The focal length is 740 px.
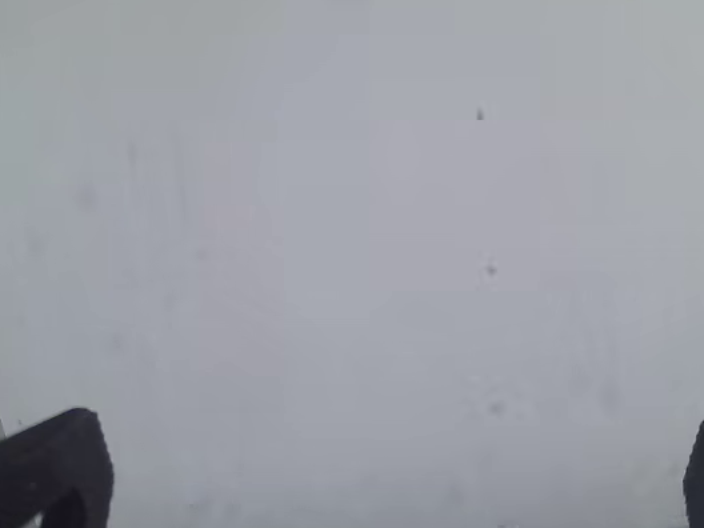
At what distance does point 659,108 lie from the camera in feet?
2.222

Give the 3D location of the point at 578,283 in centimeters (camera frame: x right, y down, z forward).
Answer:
(23.1, 1.9, 72.9)

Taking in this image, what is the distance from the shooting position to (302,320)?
0.744 metres

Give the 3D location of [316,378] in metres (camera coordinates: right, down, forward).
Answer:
(-0.037, 0.118, 0.756)

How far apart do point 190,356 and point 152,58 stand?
0.311 meters

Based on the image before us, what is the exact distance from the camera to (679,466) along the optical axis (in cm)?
76.8

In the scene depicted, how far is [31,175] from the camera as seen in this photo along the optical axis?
0.711 meters

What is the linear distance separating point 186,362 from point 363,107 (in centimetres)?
32.0

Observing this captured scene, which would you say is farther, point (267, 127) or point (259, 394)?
point (259, 394)

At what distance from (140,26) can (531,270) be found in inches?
18.29

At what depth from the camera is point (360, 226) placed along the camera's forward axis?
2.367 feet

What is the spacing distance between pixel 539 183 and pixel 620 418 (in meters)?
0.280

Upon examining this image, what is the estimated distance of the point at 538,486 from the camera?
77.5 centimetres

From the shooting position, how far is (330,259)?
2.394 ft

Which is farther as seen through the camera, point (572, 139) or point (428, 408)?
point (428, 408)

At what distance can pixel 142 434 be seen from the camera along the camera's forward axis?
774 millimetres

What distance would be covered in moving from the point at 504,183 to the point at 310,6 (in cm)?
25.7

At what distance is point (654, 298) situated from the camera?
0.731 meters

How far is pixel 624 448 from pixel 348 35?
536 millimetres

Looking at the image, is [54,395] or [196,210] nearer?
[196,210]

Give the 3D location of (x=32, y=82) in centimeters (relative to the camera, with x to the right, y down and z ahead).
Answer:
(-34.0, -19.2, 67.8)
